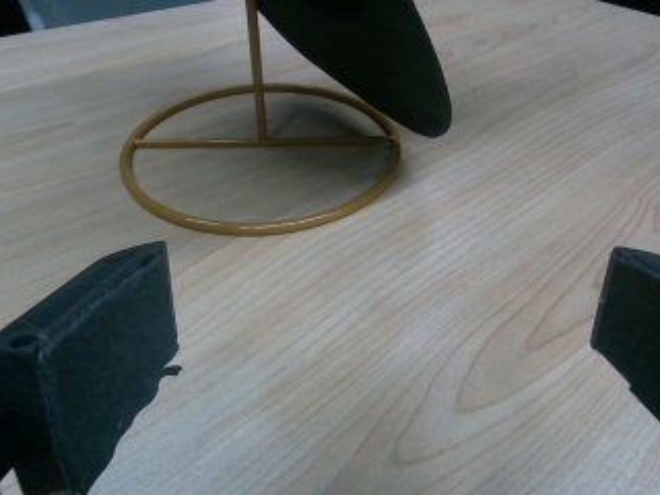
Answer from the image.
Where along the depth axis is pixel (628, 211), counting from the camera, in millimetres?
I'd say 225 millimetres.

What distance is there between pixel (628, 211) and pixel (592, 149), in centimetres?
About 6.2 centimetres apart.

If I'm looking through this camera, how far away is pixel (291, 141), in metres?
It's about 0.268 metres away.

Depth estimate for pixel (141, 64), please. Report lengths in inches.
14.1 inches from the camera.

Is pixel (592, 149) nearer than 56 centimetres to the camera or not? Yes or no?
Yes

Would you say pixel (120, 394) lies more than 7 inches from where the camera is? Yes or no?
No

